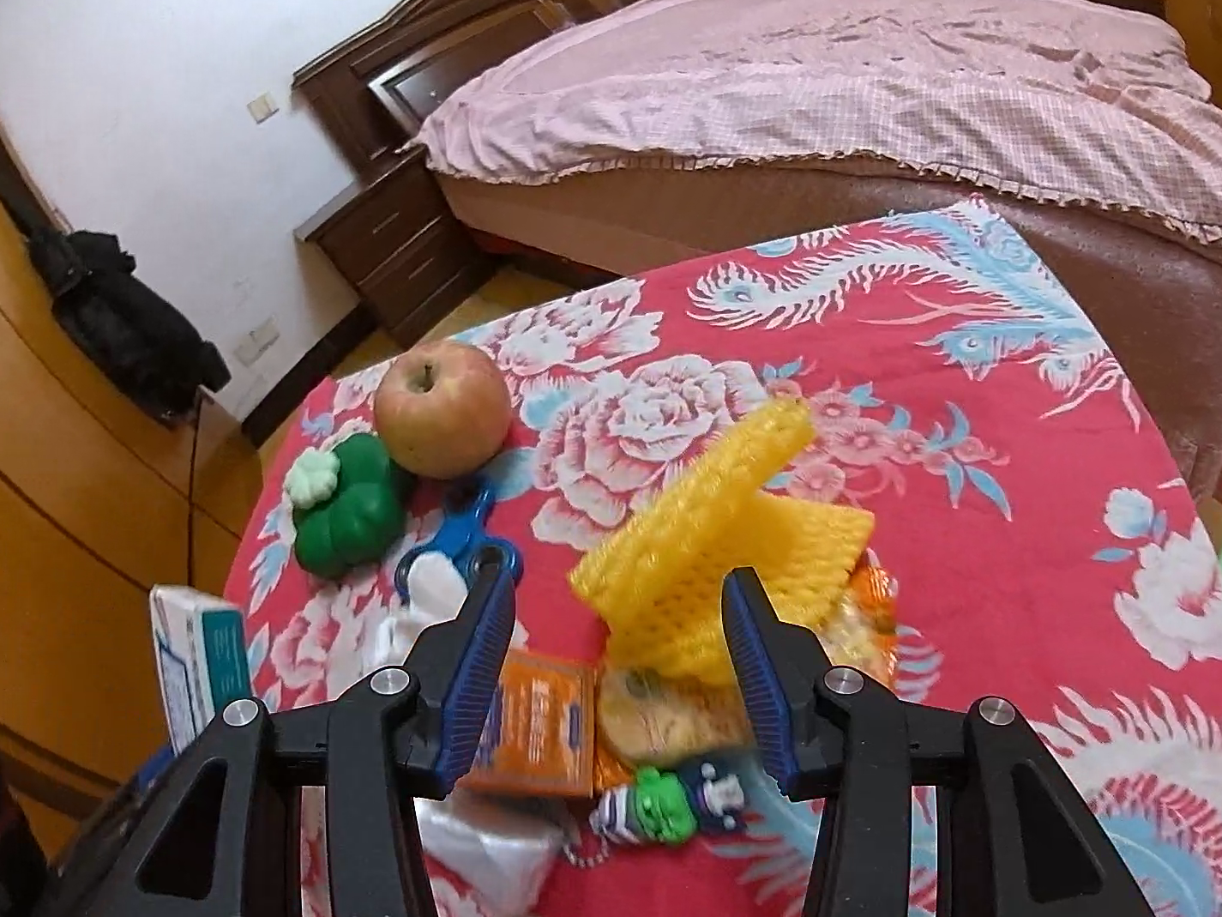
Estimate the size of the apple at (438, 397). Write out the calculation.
Actual size ~ 6.6 cm
Endpoints: (425, 343), (458, 476)
Apparent size = sqrt((458 - 425)**2 + (476 - 343)**2) = 137 px
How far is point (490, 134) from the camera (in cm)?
114.3
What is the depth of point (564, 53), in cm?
131.7
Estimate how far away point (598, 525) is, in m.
0.223
